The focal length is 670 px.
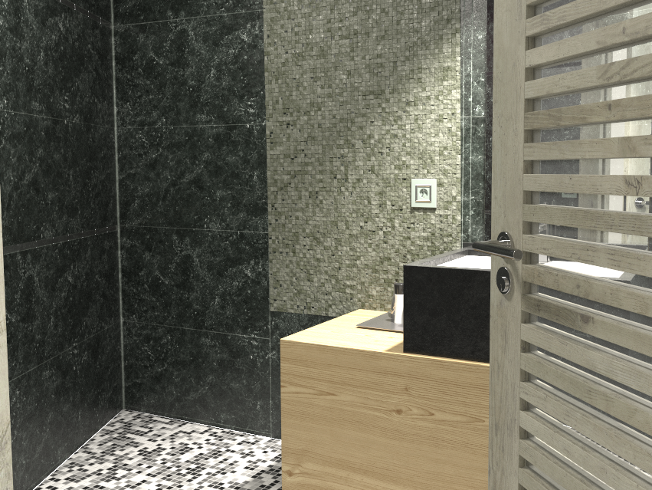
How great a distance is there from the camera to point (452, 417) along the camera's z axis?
7.69 ft

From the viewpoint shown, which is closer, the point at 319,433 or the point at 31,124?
the point at 319,433

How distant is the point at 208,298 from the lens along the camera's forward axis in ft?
12.3

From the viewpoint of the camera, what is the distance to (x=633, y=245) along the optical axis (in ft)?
3.61

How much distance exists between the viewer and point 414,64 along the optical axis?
2.97 metres

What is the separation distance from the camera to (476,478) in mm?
2316

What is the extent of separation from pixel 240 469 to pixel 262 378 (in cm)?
50

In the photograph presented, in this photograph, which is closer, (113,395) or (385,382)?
(385,382)

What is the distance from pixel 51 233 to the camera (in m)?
3.28

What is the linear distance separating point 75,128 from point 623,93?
297cm

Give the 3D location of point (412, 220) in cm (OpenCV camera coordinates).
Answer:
(40, -11, 305)

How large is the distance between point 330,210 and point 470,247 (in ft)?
2.40

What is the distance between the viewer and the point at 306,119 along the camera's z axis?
3.30 metres

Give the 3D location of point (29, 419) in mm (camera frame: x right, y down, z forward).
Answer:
(-1259, 745, 3121)

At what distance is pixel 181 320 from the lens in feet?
12.6

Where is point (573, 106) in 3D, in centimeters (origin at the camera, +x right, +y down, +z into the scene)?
(47, -26, 122)

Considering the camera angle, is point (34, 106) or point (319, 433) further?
point (34, 106)

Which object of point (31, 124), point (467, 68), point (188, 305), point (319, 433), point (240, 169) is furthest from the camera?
point (188, 305)

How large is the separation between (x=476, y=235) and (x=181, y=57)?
1883 mm

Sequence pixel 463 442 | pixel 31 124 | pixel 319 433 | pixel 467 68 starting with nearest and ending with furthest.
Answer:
pixel 463 442 < pixel 319 433 < pixel 467 68 < pixel 31 124

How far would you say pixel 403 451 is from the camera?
8.08 feet

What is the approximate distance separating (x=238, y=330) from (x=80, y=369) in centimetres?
78

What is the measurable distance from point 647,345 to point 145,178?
327cm
